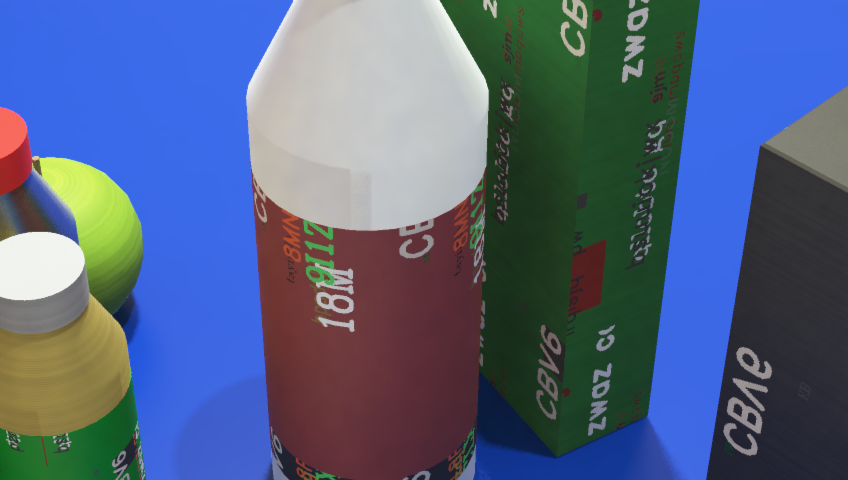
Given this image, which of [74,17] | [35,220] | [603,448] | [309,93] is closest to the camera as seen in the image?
[309,93]

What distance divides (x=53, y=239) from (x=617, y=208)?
170 mm

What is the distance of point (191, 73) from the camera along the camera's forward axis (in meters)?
0.777

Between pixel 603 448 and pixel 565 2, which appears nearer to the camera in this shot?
pixel 565 2

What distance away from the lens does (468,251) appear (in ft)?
1.692

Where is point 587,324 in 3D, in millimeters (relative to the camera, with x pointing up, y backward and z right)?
(-27, -568, 53)

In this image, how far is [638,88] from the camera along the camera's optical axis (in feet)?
1.691

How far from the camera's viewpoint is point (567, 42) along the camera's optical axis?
0.504 m

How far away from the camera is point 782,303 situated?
1.563 ft

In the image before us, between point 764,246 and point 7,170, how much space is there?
223mm

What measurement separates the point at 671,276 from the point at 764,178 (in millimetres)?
218

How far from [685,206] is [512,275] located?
14.7 centimetres

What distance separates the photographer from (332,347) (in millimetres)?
520

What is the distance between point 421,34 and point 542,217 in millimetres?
101

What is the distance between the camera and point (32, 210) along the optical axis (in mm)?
540

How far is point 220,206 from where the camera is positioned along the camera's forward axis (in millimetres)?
706

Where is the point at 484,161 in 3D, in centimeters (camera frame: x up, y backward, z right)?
(2.3, -50.8, 1.7)

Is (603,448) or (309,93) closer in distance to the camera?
(309,93)

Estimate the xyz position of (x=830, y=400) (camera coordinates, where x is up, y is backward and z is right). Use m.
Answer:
(-0.044, -0.480, 0.111)

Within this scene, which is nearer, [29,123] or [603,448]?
[603,448]

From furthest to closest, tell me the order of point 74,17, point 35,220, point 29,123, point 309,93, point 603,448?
1. point 74,17
2. point 29,123
3. point 603,448
4. point 35,220
5. point 309,93

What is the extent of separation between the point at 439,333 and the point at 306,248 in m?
0.052

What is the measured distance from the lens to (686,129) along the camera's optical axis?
0.748m
